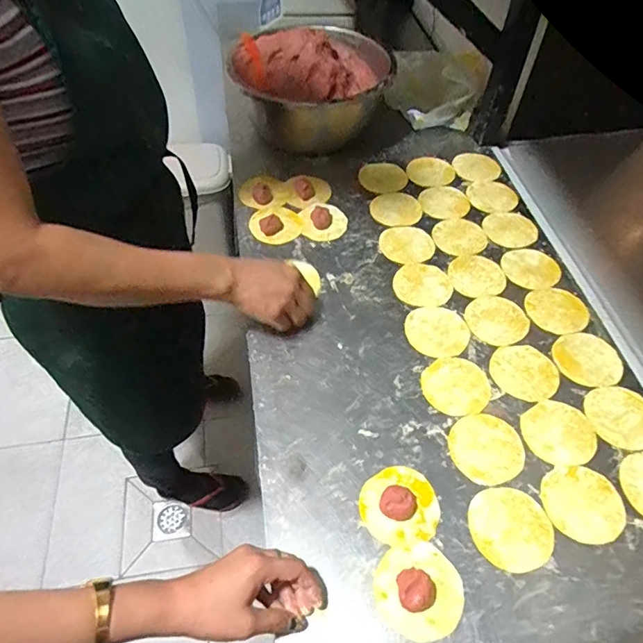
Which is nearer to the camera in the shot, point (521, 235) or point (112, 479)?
point (521, 235)

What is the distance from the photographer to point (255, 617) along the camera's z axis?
41.0 cm

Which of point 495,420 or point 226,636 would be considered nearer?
point 226,636

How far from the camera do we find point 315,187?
0.817m

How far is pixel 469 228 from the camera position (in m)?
0.783

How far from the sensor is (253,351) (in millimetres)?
626

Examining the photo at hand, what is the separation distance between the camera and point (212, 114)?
1417 millimetres

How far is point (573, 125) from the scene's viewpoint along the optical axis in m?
0.926

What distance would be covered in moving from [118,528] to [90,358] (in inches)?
28.50

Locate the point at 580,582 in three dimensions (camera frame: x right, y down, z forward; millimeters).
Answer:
(253, 255, 479)

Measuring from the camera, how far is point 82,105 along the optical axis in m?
0.518

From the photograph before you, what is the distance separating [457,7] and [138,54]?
0.503m

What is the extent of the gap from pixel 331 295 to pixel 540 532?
0.380 meters

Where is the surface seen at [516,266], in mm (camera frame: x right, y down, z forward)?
(291, -81, 732)

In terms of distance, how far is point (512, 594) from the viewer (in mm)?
473

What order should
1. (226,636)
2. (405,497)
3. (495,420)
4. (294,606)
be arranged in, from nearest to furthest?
1. (226,636)
2. (294,606)
3. (405,497)
4. (495,420)

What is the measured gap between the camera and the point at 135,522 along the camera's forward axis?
130.4 cm

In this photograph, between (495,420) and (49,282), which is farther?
(495,420)

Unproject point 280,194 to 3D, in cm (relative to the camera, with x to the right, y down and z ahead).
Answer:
(-6.7, -20.8, 79.9)

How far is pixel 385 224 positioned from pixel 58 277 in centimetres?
48.4

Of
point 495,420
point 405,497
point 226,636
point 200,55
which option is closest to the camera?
point 226,636

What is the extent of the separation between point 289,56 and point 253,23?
19.49 inches

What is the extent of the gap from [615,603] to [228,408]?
1120mm
